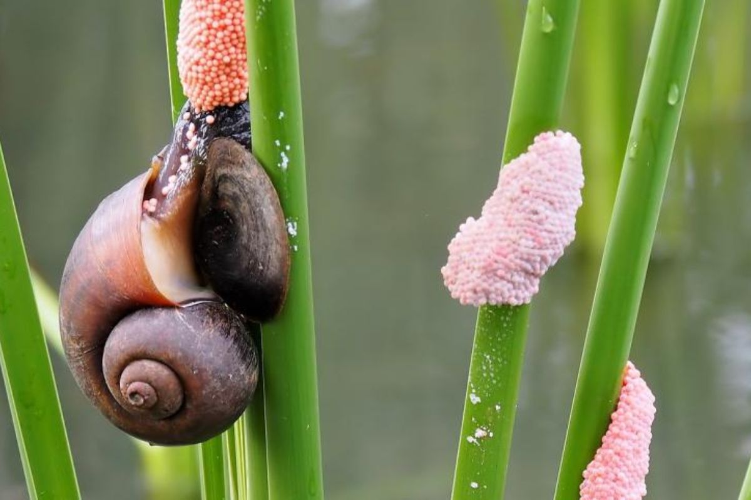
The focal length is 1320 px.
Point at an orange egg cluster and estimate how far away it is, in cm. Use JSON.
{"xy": [519, 226], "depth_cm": 23.6}
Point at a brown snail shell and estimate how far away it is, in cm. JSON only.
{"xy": [168, 305], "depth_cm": 24.3}
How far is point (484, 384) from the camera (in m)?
0.241
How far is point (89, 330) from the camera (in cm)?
24.7
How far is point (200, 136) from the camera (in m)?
0.251
